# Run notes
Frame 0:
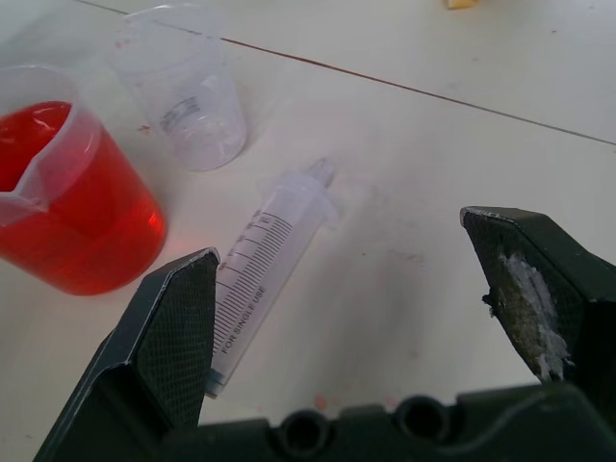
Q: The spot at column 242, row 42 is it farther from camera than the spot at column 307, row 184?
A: Yes
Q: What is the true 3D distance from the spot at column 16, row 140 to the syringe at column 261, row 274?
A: approx 0.141 m
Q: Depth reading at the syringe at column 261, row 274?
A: 0.199 m from the camera.
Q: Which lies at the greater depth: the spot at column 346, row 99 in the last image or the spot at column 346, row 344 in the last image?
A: The spot at column 346, row 99 in the last image is further away.
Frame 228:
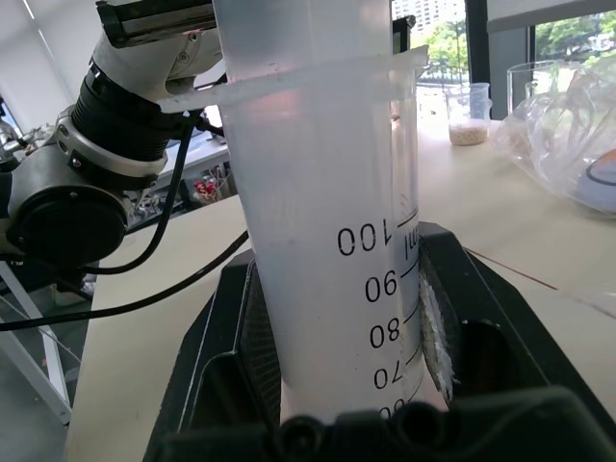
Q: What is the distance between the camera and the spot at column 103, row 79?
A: I'd say 0.203 m.
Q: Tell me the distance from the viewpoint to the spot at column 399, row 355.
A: 0.080 m, roughly.
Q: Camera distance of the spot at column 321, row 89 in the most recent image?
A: I'd estimate 0.062 m.
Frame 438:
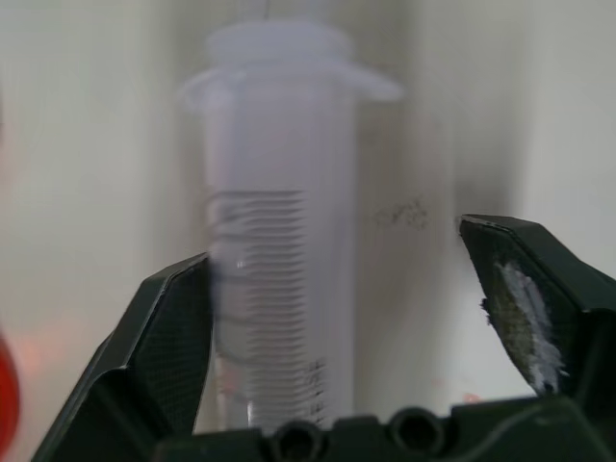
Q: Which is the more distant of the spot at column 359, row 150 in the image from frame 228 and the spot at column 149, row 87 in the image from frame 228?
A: The spot at column 149, row 87 in the image from frame 228, I'd say.
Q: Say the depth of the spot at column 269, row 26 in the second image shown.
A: The spot at column 269, row 26 in the second image shown sits about 0.064 m away.
